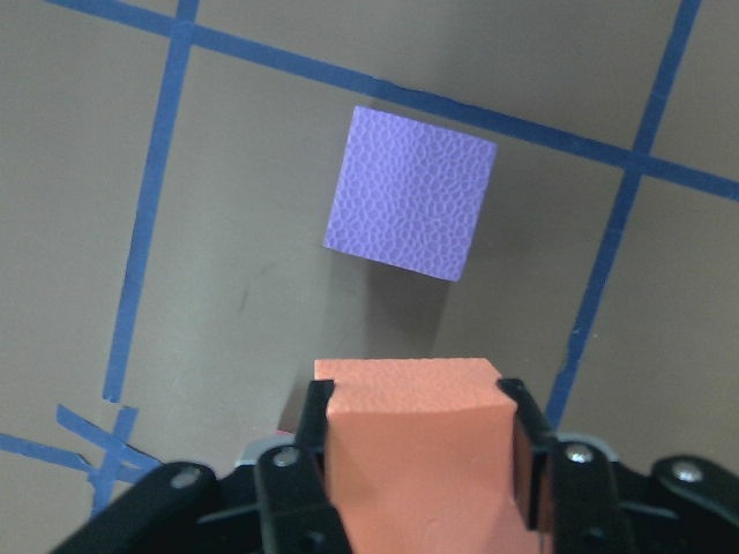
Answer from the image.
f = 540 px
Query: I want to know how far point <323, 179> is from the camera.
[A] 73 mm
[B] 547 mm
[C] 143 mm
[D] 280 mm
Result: [D]
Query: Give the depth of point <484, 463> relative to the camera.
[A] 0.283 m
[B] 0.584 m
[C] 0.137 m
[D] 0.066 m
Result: [C]
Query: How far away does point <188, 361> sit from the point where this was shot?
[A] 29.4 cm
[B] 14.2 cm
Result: [A]
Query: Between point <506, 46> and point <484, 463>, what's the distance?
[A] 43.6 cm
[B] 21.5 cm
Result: [B]
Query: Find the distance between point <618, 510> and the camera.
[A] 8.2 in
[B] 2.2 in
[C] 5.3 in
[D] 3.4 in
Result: [D]
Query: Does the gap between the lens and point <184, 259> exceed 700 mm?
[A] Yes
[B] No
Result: [B]
